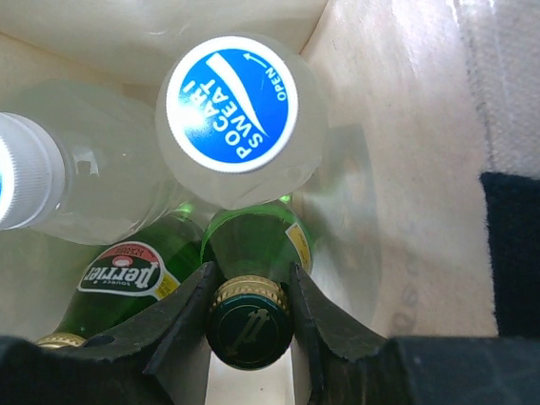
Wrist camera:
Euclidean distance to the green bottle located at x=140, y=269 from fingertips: 6.5 centimeters
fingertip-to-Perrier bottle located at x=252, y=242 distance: 1.7 centimeters
